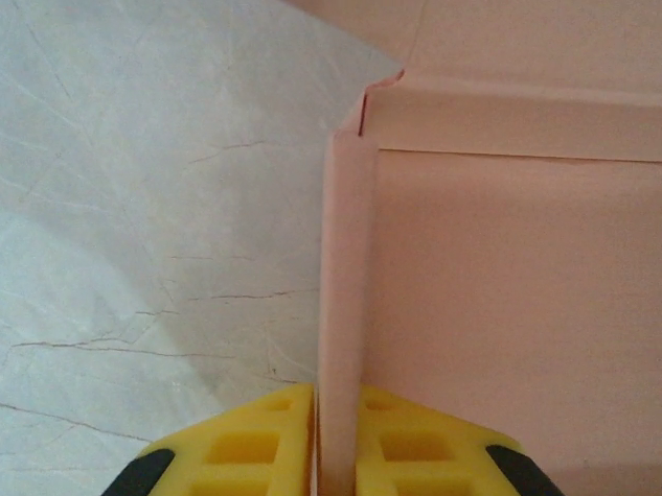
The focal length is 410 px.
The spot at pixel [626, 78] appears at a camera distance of 9.5 centimetres.
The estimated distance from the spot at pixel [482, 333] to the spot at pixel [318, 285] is 4.3 centimetres.
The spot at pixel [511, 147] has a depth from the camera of 9.4 centimetres.
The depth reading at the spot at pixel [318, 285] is 9.7 centimetres.
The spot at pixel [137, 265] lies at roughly 9.2 centimetres from the camera.
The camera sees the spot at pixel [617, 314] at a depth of 10.6 centimetres.
